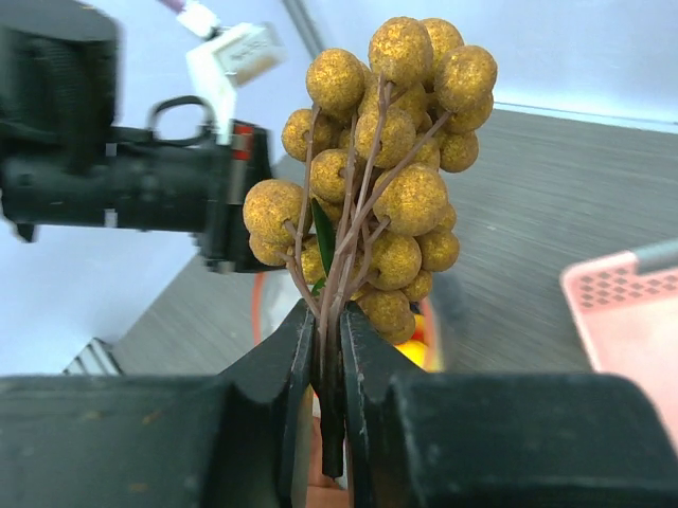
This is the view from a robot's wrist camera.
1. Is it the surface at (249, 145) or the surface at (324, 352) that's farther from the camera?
the surface at (249, 145)
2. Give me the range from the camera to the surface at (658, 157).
502 mm
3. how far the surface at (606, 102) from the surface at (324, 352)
637 mm
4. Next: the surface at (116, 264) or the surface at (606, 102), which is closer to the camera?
the surface at (606, 102)
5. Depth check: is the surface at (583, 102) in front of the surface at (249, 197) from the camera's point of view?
no
